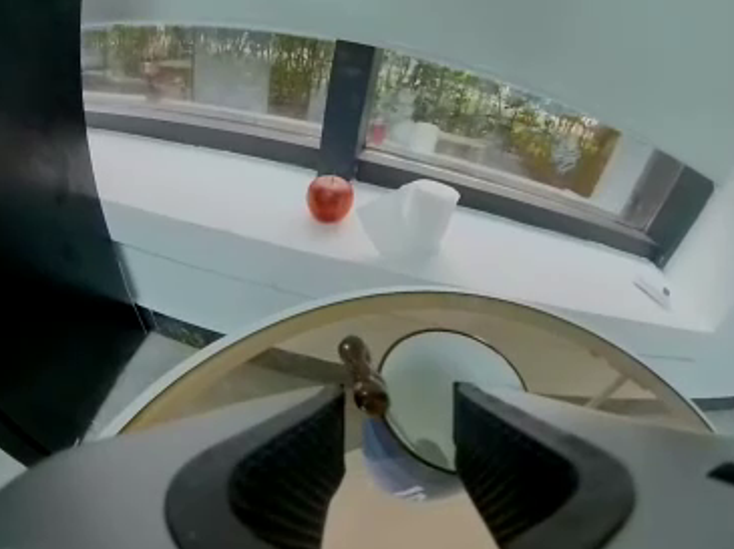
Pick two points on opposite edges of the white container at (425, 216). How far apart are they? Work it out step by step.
Actual size ~ 12.1 cm
Opposite edges: (429, 179), (429, 252)
Apparent size = 252 - 179 = 73 px
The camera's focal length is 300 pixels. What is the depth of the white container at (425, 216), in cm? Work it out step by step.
Distance = focal length * actual size / apparent size = 300 * 12.1 / 73 = 49.7 cm
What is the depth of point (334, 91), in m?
0.535
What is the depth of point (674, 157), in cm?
50.7
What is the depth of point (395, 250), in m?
0.487
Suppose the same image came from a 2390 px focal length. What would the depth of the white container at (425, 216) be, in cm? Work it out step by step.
Distance = focal length * actual size / apparent size = 2390 * 12.1 / 73 = 396.2 cm
